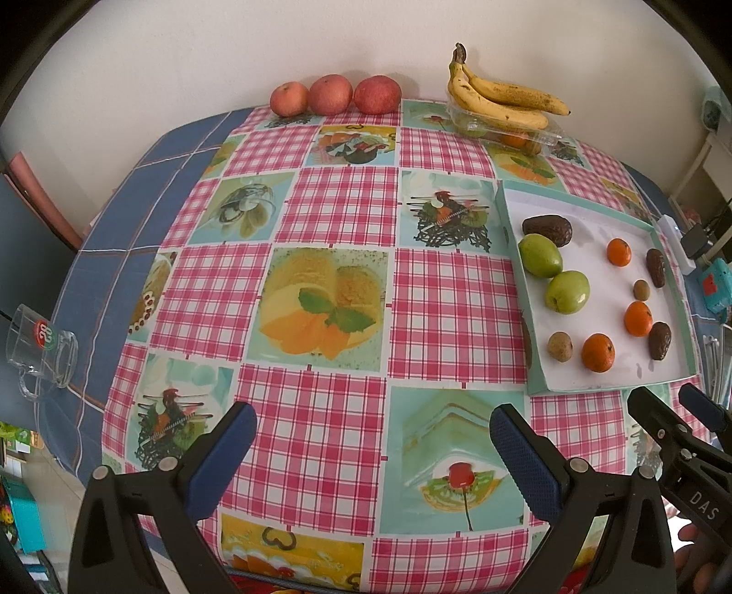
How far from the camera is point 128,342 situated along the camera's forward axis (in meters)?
0.231

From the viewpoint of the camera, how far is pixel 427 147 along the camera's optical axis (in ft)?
1.073

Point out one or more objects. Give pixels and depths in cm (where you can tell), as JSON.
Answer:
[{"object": "glass mug", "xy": [39, 352]}, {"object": "checked tablecloth", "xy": [320, 274], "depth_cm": 25.5}]

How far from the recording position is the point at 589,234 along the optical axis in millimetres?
270

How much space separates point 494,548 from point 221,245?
39.3 cm

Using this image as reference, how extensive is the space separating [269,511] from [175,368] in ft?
0.511

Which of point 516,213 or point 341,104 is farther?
point 341,104

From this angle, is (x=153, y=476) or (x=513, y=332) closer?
(x=153, y=476)

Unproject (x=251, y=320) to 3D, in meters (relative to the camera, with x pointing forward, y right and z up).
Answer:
(0.238, -0.108, 0.001)

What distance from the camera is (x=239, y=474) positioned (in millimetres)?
181

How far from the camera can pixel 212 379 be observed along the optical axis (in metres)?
0.216

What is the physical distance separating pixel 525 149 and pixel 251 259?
42.8cm

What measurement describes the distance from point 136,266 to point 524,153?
0.592 metres

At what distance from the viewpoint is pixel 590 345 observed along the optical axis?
198 mm

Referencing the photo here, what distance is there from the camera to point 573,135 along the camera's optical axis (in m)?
0.379

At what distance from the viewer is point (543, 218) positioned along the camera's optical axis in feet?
0.810

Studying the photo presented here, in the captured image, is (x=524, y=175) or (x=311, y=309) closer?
(x=311, y=309)

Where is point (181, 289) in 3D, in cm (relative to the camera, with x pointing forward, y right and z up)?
(25.4, -20.5, 3.4)
